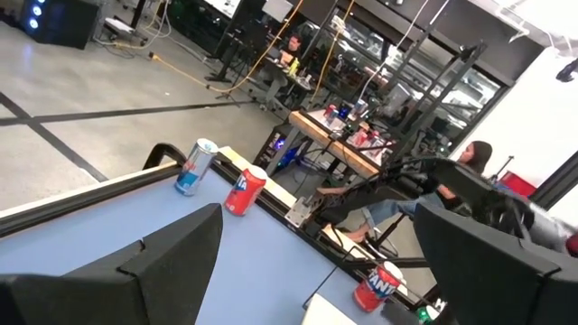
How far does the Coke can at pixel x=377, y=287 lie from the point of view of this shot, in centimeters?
68.3cm
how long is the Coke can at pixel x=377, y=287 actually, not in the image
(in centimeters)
13.2cm
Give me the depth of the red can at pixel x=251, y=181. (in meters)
0.714m
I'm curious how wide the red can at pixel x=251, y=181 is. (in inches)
2.6in
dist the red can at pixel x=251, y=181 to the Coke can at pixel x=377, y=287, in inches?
15.4in
